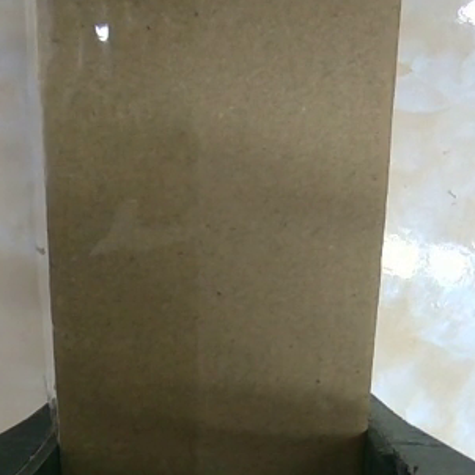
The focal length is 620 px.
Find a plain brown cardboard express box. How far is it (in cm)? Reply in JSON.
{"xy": [220, 62], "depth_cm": 8.5}
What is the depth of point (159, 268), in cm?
9.2
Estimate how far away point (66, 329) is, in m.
0.094
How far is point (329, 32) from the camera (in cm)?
8.5
